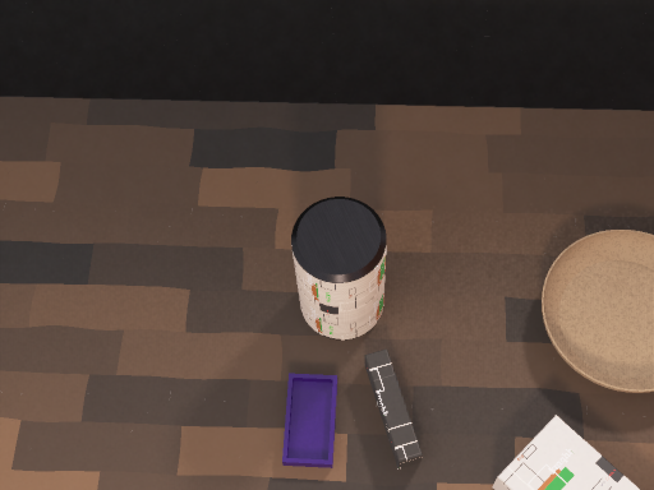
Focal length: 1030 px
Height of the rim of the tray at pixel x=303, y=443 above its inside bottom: 8 millimetres
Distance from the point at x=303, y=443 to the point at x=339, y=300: 119 millimetres
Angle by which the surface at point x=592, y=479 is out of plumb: 90°
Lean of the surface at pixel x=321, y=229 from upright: 90°
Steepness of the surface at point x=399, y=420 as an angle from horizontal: 0°
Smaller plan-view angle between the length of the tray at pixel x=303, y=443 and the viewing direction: 7°
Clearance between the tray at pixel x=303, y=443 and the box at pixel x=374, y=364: 23 millimetres
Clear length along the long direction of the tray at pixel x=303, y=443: 61 millimetres
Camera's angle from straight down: 25°
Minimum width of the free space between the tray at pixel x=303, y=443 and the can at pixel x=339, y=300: 31 millimetres
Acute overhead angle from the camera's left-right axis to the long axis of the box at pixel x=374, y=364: 74°
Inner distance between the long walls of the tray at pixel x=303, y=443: 30 millimetres
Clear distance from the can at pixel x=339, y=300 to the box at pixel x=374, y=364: 22 millimetres
